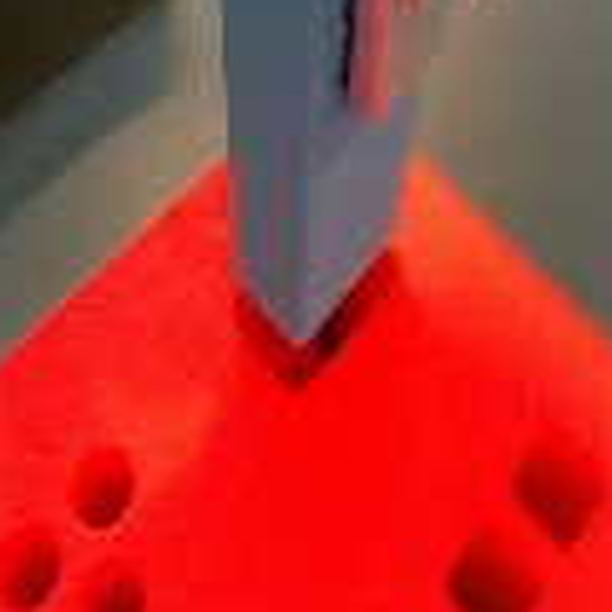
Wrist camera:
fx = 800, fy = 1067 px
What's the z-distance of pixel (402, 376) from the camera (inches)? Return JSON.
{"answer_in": 7.9}
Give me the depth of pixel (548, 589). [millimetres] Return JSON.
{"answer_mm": 181}
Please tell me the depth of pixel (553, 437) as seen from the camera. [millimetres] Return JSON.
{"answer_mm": 199}
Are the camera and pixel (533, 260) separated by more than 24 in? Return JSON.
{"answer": false}
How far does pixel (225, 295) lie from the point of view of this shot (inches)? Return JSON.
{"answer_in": 8.2}
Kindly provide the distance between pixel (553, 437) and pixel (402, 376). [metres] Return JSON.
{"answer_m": 0.039}
